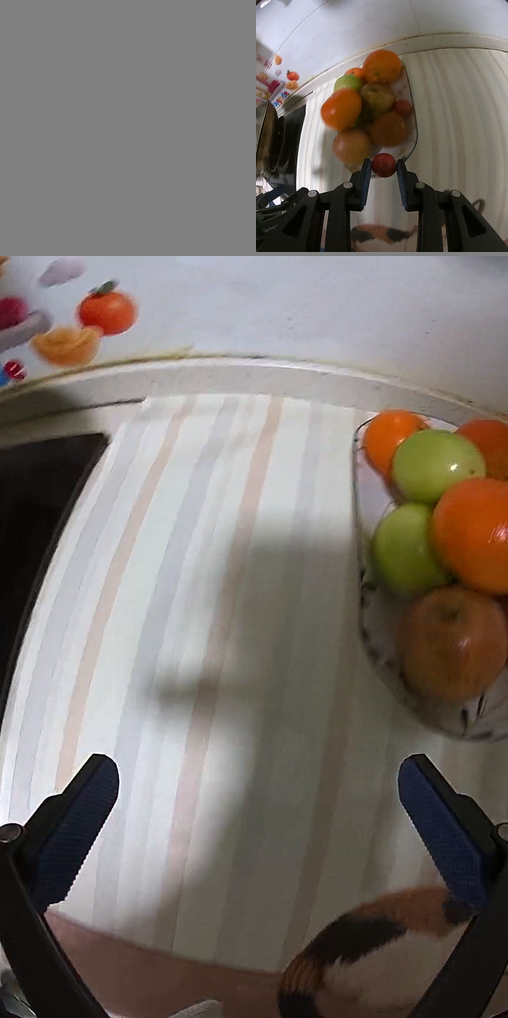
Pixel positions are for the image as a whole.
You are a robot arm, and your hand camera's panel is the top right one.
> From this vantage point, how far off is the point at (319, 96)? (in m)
It's roughly 0.368 meters from the lens.
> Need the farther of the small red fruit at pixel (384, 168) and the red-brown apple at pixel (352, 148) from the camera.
That would be the red-brown apple.
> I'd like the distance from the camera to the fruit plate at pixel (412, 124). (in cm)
The depth is 17.6 centimeters.
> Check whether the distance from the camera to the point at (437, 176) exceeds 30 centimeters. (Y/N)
N
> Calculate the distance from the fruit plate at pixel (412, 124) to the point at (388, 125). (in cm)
The distance is about 3.9 centimeters.
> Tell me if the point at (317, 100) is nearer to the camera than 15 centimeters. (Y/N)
N
